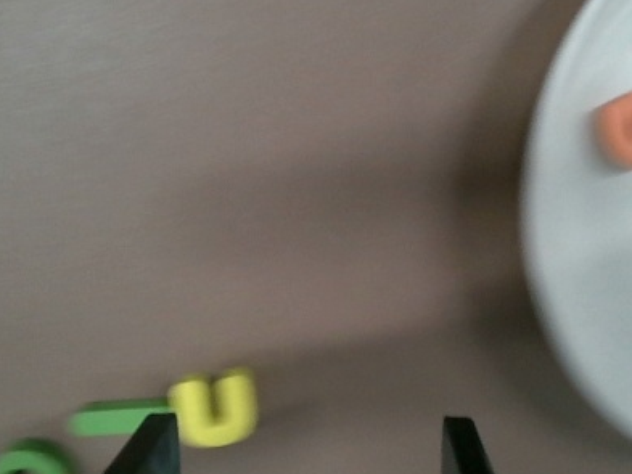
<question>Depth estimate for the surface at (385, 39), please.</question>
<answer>19.5 cm.</answer>
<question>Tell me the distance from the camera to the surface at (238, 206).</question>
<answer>20.3 cm.</answer>
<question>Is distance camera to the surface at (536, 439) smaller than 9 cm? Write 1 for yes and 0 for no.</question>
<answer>0</answer>
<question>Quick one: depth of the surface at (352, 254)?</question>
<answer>20.8 cm.</answer>
